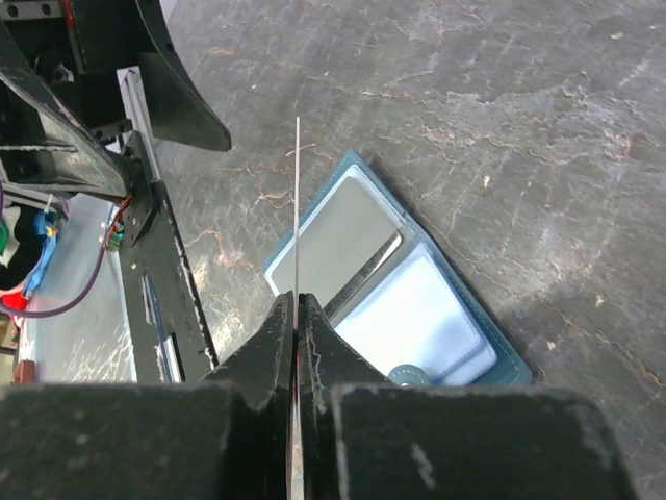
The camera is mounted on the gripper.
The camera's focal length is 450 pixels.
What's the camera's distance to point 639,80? about 18.1 cm
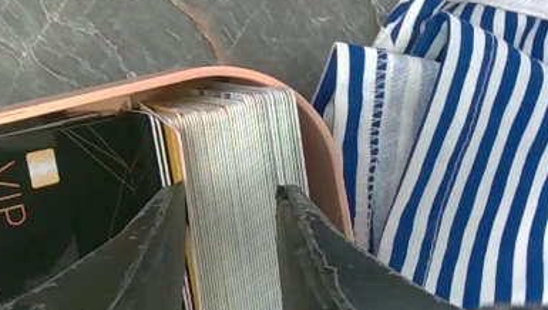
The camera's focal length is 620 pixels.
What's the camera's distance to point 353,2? about 22.4 cm
